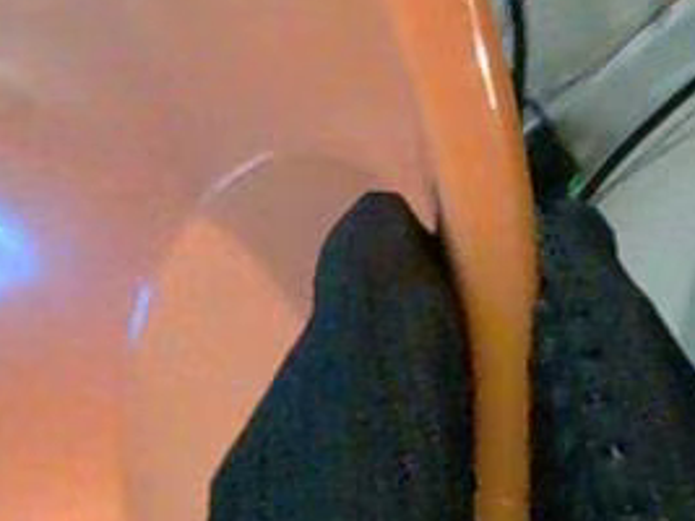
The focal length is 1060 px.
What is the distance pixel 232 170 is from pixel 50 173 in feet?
0.16

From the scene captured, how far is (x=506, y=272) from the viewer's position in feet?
0.25

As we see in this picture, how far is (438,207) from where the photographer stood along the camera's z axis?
8.4 centimetres

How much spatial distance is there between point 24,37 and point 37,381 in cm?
7.2

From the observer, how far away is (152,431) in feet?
0.67

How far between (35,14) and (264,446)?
145 mm

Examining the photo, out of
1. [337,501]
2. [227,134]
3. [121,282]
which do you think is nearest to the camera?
[337,501]

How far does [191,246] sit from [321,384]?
0.13m

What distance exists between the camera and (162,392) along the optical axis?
0.670ft

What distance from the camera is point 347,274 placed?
0.08 metres

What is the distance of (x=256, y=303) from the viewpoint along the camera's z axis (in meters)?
0.18

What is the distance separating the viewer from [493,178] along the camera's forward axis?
8.0 cm

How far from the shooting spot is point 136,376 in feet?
0.70

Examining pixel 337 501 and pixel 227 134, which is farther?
pixel 227 134

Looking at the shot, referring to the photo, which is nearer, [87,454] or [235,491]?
[235,491]

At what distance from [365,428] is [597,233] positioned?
27mm

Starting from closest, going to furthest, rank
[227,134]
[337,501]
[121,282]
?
[337,501]
[227,134]
[121,282]

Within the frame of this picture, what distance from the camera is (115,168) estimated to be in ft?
0.67

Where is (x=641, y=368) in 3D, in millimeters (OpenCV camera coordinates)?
(20, 7, 70)

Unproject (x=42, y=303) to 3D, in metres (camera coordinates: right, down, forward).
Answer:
(-0.063, 0.008, 0.221)

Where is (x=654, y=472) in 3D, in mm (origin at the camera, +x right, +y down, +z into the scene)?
(19, 13, 65)
